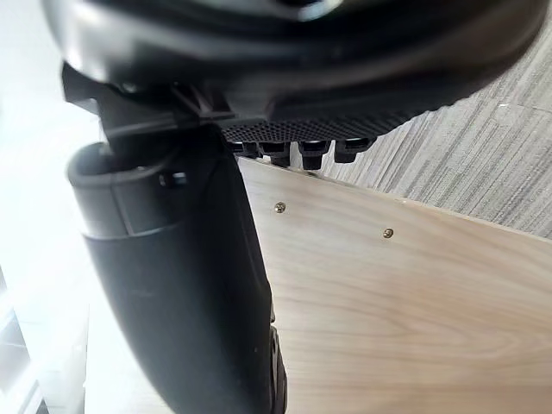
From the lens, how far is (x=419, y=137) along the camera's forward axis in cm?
104.7

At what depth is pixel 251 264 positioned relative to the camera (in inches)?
2.38

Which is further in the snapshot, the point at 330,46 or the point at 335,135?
the point at 335,135

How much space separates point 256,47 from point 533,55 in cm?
101.3

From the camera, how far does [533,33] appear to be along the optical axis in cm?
5.0

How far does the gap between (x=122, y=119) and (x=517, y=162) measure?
912 millimetres

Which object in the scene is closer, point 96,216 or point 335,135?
point 96,216

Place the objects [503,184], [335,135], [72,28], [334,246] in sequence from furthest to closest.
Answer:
[503,184] > [334,246] > [335,135] > [72,28]

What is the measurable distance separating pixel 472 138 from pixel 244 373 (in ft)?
3.293

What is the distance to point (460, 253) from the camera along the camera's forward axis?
0.203 m

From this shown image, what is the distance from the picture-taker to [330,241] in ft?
0.615

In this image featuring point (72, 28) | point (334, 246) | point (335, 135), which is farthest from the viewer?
point (334, 246)

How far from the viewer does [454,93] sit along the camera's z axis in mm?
53

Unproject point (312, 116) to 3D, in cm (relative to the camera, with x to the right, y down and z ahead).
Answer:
(0.7, -2.0, 5.7)

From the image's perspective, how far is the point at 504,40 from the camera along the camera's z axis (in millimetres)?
46

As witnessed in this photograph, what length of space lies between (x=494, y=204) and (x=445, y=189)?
171 millimetres

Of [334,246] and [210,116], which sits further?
[334,246]

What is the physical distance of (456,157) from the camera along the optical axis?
0.855 m

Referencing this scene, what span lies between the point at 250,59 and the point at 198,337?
5.3 cm

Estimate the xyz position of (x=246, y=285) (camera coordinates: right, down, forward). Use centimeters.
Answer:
(-0.8, 1.7, 5.9)

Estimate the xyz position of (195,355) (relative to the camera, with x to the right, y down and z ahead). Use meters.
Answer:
(-0.018, 0.031, 0.054)

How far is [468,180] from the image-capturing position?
2.622ft
